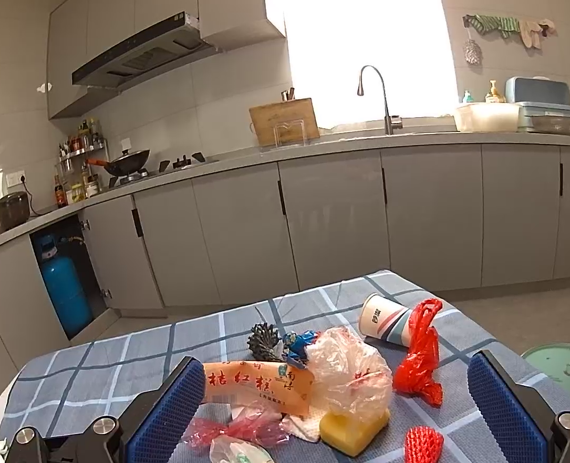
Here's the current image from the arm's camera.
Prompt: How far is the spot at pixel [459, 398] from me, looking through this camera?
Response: 0.302 meters.

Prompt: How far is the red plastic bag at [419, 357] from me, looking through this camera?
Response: 0.331 meters.

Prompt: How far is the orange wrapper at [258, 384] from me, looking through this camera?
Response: 0.325 meters.

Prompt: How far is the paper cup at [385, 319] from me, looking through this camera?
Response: 0.425 meters.

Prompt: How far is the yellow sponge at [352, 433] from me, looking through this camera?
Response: 0.270 meters.

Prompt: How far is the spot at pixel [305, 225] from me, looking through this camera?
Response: 1.402 meters.

